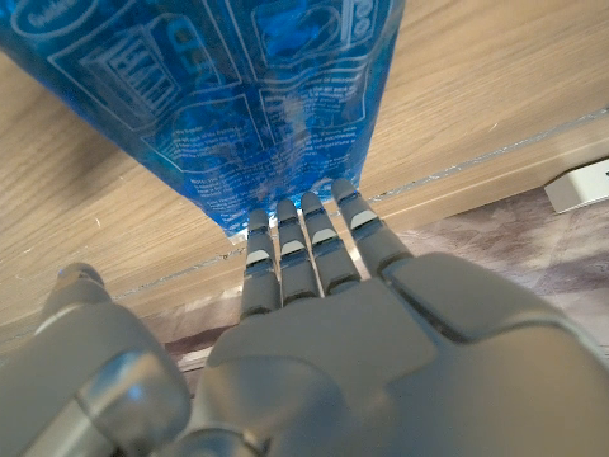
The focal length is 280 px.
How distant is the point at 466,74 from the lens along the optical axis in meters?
0.154

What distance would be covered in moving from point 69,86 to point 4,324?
0.496 metres

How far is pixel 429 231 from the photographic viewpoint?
548 mm

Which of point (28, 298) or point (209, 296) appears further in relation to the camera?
point (209, 296)

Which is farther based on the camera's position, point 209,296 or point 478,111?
point 209,296

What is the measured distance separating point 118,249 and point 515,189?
0.545m

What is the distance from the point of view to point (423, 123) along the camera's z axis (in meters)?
0.188

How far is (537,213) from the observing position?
0.507 meters

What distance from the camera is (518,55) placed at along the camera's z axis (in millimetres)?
153

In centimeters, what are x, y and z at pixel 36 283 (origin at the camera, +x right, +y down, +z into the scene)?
(-26.3, 5.0, 25.0)

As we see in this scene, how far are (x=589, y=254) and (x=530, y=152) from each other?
0.271m

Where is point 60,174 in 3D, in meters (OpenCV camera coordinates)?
(-0.118, -0.024, 0.125)

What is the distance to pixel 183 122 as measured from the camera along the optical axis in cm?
10.6

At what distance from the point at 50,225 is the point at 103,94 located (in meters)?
0.134

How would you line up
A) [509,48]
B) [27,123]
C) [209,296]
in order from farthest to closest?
[209,296], [509,48], [27,123]

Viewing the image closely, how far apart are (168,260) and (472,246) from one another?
0.487 metres

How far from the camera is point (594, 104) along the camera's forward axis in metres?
0.242

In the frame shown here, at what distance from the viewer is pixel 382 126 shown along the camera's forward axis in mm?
176

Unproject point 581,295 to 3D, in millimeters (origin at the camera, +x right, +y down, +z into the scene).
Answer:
(397, 90, 457)

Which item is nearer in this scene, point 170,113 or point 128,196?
point 170,113

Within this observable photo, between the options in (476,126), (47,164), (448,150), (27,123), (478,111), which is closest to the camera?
(27,123)

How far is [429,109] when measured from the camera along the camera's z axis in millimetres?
174

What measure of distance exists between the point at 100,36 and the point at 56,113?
49 mm
